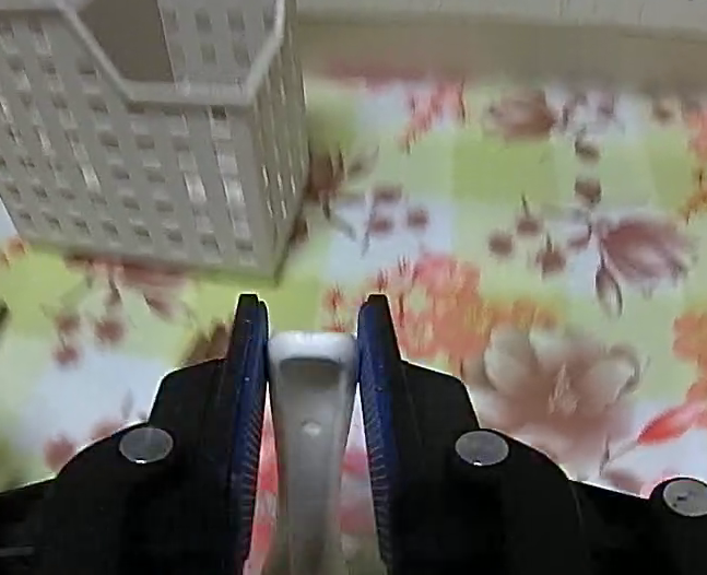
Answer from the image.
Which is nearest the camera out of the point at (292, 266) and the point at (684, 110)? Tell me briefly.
The point at (292, 266), by the look of it.
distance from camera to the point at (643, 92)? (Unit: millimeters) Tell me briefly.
Maybe 396 mm.
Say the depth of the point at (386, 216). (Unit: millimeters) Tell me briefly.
Approximately 339 mm.
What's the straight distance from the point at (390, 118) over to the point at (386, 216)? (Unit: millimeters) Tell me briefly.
Around 83 mm, point to point.
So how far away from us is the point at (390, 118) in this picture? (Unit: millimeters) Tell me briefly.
Roughly 391 mm from the viewpoint.
